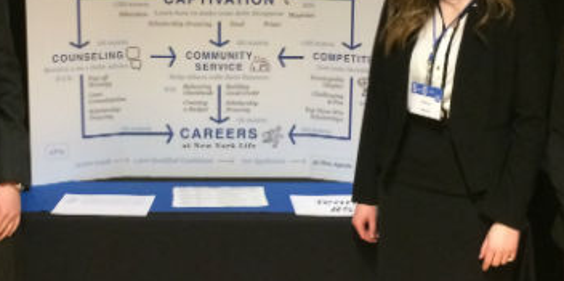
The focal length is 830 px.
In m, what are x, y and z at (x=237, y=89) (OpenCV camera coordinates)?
(-0.15, -0.17, 2.84)

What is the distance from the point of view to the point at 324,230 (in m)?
2.54

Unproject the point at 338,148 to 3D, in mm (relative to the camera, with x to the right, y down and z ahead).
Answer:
(190, 26, 2887)

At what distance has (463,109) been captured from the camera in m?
2.09

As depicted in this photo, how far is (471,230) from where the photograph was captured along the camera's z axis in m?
2.16

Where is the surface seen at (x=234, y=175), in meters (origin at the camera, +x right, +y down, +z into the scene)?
(-0.17, 0.12, 2.92)

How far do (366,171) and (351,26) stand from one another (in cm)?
68

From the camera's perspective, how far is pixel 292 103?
287cm

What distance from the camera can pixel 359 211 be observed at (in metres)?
2.36

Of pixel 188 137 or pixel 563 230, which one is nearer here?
pixel 563 230

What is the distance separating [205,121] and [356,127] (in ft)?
1.67

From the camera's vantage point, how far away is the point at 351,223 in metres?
2.53

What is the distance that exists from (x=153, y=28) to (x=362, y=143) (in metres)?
0.89

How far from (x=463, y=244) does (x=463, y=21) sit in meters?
0.55

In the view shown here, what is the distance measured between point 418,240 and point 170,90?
104 cm

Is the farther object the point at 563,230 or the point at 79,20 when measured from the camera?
the point at 79,20

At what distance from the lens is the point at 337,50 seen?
9.24 feet

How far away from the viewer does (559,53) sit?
216 centimetres

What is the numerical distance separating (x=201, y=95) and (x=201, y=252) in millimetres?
578

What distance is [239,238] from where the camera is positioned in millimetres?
2529

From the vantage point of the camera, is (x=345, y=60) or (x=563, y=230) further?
(x=345, y=60)
